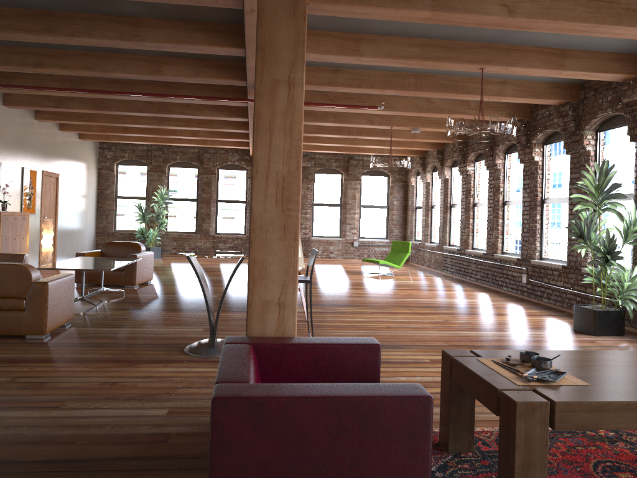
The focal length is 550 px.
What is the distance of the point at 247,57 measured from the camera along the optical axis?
6281 millimetres

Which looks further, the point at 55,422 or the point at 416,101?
the point at 416,101

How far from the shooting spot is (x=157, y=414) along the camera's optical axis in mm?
3502

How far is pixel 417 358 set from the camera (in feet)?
16.9

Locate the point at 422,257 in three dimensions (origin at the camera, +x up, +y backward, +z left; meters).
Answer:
(-1.23, -15.50, -2.93)

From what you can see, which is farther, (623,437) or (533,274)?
(533,274)

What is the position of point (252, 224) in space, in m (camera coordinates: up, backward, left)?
(-0.07, -3.19, 0.38)

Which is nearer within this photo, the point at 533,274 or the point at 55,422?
the point at 55,422

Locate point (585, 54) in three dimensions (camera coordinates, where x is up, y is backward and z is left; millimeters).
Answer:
(1897, -6577, -3189)

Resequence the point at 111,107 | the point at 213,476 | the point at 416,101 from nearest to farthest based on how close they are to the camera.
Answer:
the point at 213,476 → the point at 416,101 → the point at 111,107

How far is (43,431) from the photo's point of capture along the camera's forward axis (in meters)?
3.17

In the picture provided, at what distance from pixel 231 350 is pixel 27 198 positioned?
9995 millimetres

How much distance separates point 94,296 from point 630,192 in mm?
7686

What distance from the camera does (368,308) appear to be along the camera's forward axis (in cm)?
798

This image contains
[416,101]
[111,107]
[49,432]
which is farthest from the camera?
[111,107]

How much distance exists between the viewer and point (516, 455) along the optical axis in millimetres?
2265

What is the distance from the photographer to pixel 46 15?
5852 mm

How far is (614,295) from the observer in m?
7.27

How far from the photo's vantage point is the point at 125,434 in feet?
10.4

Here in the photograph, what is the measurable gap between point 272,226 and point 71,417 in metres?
1.74

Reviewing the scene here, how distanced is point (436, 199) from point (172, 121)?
24.1 feet

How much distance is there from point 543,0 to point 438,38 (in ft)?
4.97

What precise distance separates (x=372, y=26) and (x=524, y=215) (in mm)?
5270
